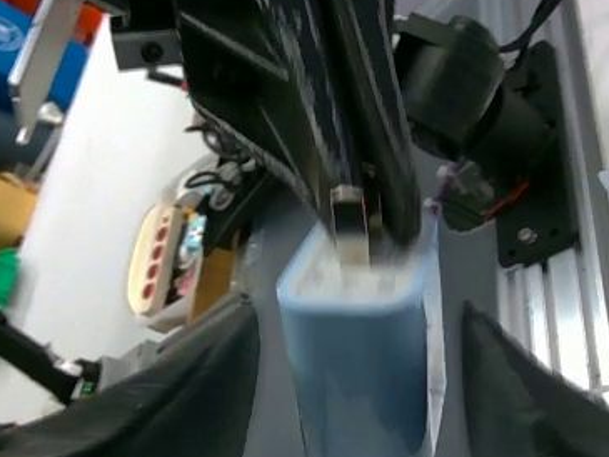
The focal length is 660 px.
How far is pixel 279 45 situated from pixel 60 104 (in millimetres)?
2740

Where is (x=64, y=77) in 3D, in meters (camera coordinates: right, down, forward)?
(-0.937, -0.594, 2.709)

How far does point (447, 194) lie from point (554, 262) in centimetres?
13.9

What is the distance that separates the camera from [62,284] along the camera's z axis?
6.359 ft

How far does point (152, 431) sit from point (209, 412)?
0.085 ft

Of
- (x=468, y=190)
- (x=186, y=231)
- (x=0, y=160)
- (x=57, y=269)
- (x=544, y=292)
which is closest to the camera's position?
(x=544, y=292)

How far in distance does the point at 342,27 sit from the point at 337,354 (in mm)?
65

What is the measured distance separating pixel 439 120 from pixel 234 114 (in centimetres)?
28.5

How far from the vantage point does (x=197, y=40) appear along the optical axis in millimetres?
173

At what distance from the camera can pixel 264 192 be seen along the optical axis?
2.882ft

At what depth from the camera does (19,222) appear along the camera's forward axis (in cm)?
242.8

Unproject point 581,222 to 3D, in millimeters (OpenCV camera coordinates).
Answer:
(196, -4, 445)

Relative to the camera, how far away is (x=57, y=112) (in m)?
2.648

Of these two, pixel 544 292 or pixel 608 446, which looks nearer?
pixel 608 446

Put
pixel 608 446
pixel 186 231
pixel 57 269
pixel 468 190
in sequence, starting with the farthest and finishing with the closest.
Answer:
pixel 57 269, pixel 186 231, pixel 468 190, pixel 608 446

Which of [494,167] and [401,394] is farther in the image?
[494,167]

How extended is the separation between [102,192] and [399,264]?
6.486 ft

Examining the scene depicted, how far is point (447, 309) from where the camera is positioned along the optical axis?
21.20 inches

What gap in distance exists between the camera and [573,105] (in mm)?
489

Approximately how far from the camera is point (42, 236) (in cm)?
224.8

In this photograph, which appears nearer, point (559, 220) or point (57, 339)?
point (559, 220)

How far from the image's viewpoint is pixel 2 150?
251.8 cm

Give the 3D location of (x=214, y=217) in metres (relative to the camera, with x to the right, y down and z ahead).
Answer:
(-0.132, -0.016, 1.009)
